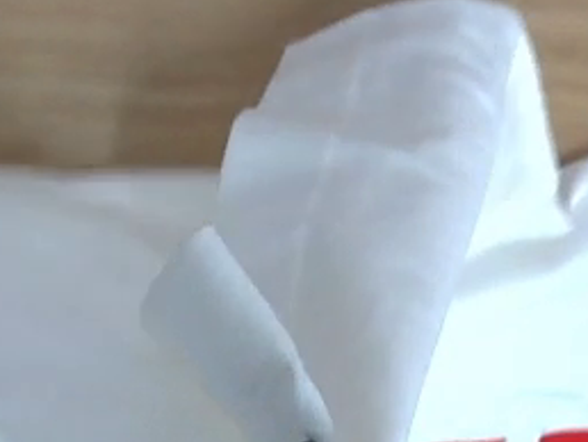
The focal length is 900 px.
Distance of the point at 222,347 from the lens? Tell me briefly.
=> Looking through the camera, the point at 222,347 is about 7.2 in away.
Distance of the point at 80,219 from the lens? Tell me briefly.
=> Looking through the camera, the point at 80,219 is about 10.2 in away.
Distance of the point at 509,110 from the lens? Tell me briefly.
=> Looking through the camera, the point at 509,110 is about 12.0 in away.
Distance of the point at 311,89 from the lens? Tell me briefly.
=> Looking through the camera, the point at 311,89 is about 10.8 in away.
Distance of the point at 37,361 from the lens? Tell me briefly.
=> Looking through the camera, the point at 37,361 is about 10.1 in away.
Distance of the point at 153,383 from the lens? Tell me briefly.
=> Looking through the camera, the point at 153,383 is about 10.2 in away.
